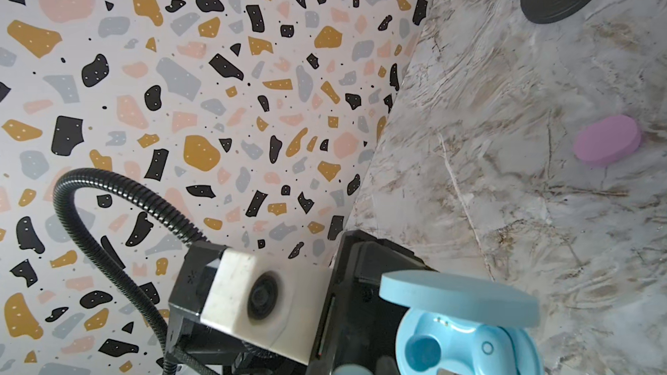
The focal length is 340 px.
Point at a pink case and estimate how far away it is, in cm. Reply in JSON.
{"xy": [606, 142], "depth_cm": 36.0}
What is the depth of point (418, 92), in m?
0.661
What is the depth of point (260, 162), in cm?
66.5
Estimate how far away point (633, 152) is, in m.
0.358
